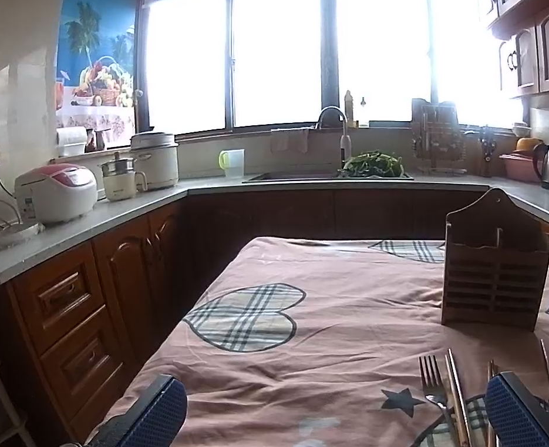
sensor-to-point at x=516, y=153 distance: 6 feet
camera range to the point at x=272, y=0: 7 feet
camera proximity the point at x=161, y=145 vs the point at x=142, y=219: the point at x=142, y=219
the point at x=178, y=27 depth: 8 feet
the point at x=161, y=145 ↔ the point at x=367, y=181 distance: 3 feet
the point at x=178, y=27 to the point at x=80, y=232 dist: 6 feet
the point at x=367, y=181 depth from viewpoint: 5 feet
